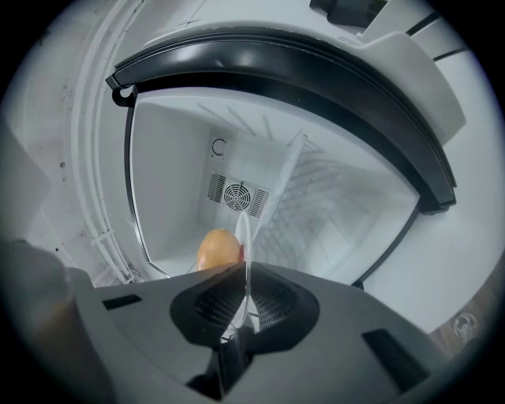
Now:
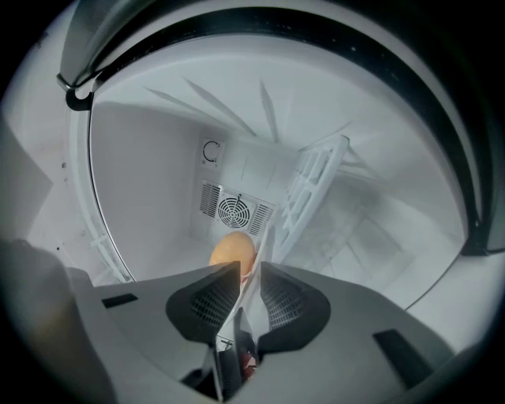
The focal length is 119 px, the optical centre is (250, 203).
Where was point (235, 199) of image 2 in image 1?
[238, 185]
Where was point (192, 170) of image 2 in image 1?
[202, 163]
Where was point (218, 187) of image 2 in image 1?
[224, 176]
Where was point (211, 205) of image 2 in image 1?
[218, 192]
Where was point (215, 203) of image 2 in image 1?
[221, 190]
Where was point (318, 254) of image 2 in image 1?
[307, 231]
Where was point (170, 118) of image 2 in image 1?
[190, 120]
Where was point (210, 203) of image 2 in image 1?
[216, 191]
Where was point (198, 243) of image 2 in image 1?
[204, 227]
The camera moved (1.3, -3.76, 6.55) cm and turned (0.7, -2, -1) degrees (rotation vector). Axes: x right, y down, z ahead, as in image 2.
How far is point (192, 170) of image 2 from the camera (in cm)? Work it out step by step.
Match in image 1: (202, 163)
Lens distortion: small
With the camera's turn undone = (202, 163) rotated by (-0.7, 2, 1) degrees = (208, 164)
Shift in x = 208 - 192 = 16 px
Pixels from centre = 208 - 250 = -42 px
Depth = (focal length * move right - pixels from centre * move ahead) / shift = (119 * 1.3 - (-42) * 6.55) / 16 = (154.7 - (-275.1)) / 16 = 429.8 / 16 = 26.9 cm
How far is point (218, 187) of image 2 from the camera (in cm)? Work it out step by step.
Match in image 1: (224, 176)
Lens distortion: small
With the camera's turn undone = (224, 176) rotated by (-0.7, 2, 1) degrees = (229, 177)
Shift in x = 229 - 218 = 11 px
Pixels from centre = 229 - 250 = -21 px
Depth = (focal length * move right - pixels from centre * move ahead) / shift = (119 * 1.3 - (-21) * 6.55) / 11 = (154.7 - (-137.55)) / 11 = 292.25 / 11 = 26.6 cm
